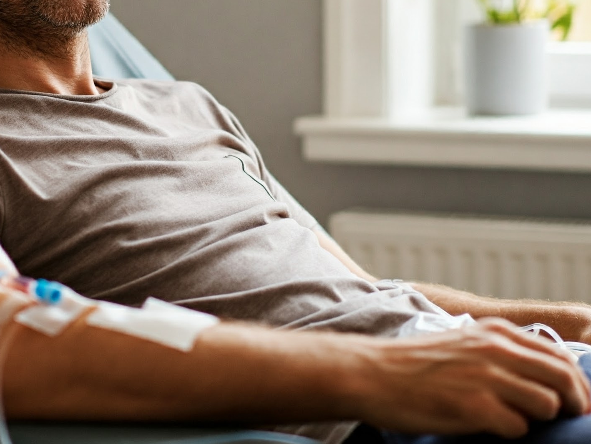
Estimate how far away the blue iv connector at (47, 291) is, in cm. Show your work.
Edges: (33, 288), (62, 295)
True span ≈ 2.5 cm
Span in pixels = √((62 − 33)² + (295 − 288)²) = 30 px
Focal length ≈ 1140 px
Depth = focal length × true span ÷ span in pixels = 1140 × 2.5 ÷ 30 = 95.0 cm
